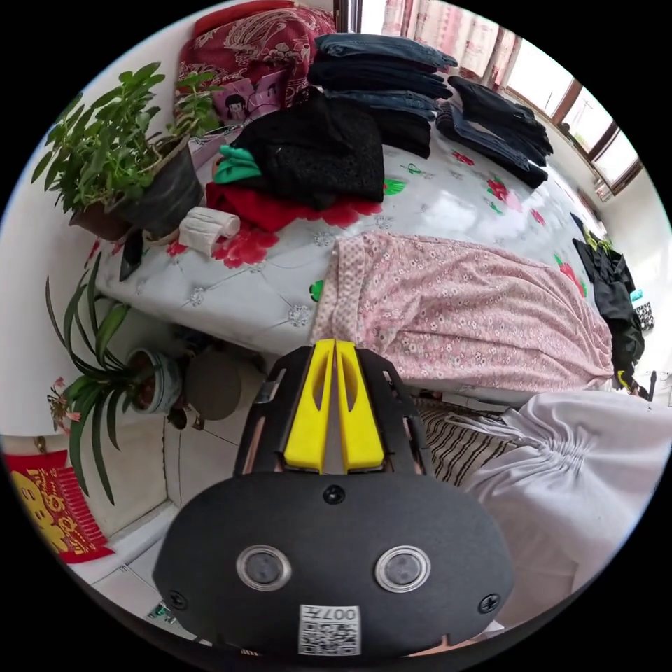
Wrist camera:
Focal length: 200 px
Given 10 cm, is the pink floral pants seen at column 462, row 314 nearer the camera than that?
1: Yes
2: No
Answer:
2
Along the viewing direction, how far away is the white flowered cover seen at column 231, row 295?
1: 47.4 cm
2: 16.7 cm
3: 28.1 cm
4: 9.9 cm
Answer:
3
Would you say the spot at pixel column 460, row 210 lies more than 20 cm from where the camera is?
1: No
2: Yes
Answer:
2
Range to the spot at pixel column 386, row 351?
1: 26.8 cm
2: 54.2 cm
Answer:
1
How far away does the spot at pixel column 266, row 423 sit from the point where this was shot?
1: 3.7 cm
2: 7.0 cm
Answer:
2
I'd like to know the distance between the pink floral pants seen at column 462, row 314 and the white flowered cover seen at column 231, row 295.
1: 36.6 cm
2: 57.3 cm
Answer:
1
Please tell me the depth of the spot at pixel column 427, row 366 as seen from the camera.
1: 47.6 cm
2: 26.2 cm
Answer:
2
